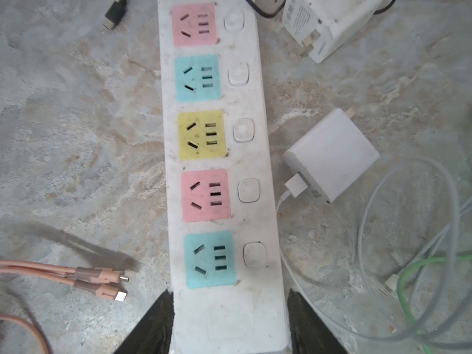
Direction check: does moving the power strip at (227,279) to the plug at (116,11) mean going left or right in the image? Left.
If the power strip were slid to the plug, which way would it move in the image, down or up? Up.
